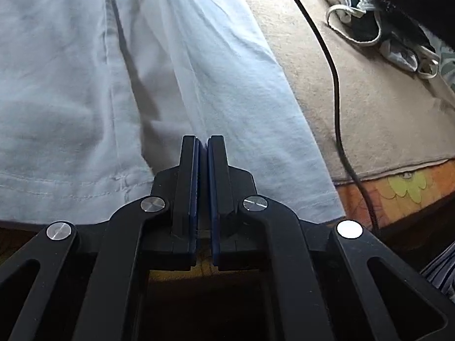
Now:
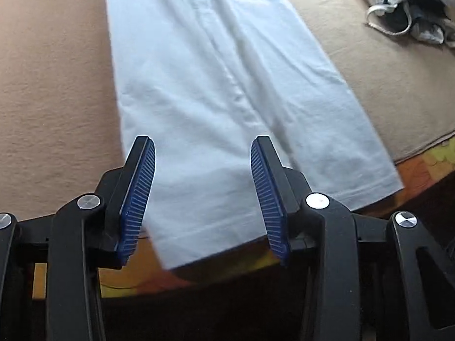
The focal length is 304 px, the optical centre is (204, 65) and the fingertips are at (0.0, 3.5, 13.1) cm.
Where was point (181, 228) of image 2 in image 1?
out of view
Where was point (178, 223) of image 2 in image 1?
out of view
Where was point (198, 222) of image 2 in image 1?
out of view
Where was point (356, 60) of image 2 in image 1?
[302, 51]
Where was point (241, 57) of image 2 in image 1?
[141, 2]
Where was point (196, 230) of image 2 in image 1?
out of view
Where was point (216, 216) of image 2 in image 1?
out of view
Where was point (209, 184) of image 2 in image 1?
[4, 116]
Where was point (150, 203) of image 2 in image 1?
out of view
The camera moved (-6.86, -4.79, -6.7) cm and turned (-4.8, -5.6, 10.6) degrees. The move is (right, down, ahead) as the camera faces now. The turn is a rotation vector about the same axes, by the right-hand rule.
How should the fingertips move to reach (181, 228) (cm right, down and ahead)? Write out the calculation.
Same point in image 1: out of view, so can't triangulate
Estimated depth ≈ 15.4 cm
Right of the camera ≈ -1.3 cm
Down from the camera ≈ 9.2 cm
Offset = (right, down, depth) - fingertips = (-1.3, 9.2, 15.4) - (0.0, 3.5, 13.1) = (-1.3, 5.7, 2.3) cm
Between the fingers? no
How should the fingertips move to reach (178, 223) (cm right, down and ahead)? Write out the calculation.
Same point in image 1: out of view, so can't triangulate
Estimated depth ≈ 15.5 cm
Right of the camera ≈ -1.5 cm
Down from the camera ≈ 8.9 cm
Offset = (right, down, depth) - fingertips = (-1.5, 8.9, 15.5) - (0.0, 3.5, 13.1) = (-1.5, 5.4, 2.4) cm
Between the fingers? no
